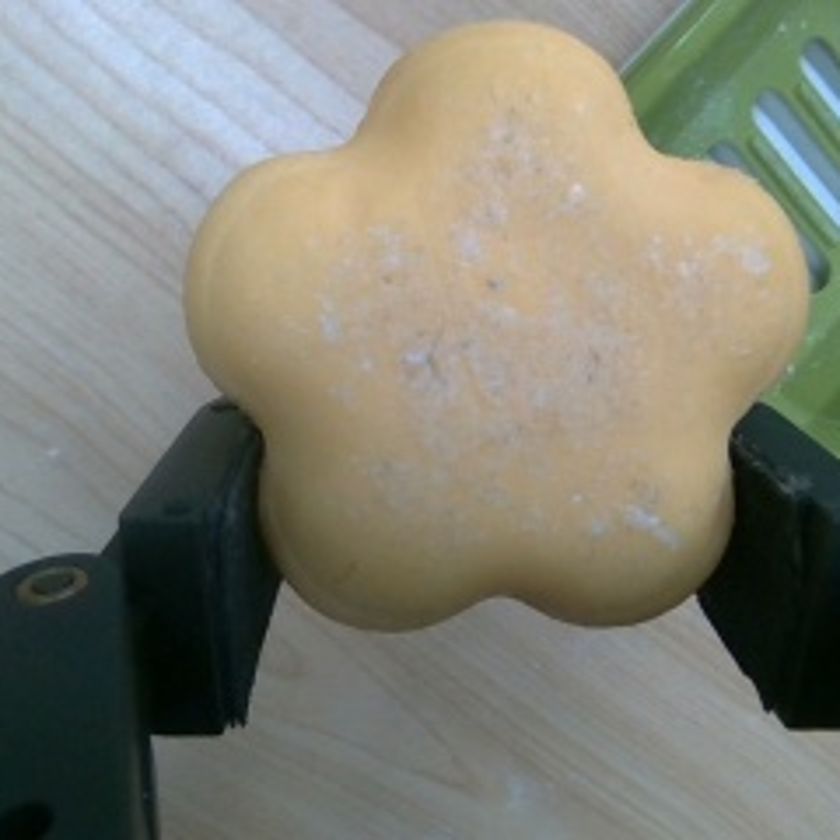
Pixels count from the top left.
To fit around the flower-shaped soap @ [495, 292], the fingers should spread 6 centimetres.
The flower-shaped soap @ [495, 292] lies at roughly 7 centimetres from the camera.
